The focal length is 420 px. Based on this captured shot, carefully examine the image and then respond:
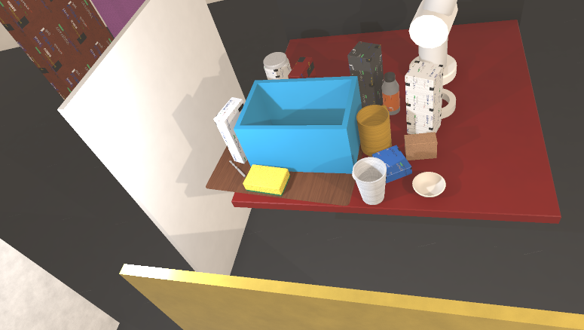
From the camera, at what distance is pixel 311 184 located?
3.712 feet

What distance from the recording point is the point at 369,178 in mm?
1054

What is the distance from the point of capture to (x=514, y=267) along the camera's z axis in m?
1.581

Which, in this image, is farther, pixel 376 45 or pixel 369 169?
pixel 376 45

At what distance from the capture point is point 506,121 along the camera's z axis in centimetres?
112.2

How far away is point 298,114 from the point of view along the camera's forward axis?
4.141 feet

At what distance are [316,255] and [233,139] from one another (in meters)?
0.828

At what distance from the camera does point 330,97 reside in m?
1.182

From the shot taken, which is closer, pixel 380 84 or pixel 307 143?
pixel 307 143

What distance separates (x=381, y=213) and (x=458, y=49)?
66.5 centimetres

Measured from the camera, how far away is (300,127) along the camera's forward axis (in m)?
1.039

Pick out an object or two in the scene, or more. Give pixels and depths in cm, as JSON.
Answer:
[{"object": "bottle", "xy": [391, 93], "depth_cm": 117.5}, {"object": "box", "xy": [423, 97], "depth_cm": 104.4}]

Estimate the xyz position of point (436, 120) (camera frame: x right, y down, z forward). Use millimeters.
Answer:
(386, -118, 1119)

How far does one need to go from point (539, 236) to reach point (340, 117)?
3.299 feet

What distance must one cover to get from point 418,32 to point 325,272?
102.2cm

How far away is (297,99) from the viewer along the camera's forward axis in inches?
47.96

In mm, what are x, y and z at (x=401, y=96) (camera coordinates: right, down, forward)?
(333, -208, 1277)

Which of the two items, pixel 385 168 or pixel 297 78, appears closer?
pixel 385 168
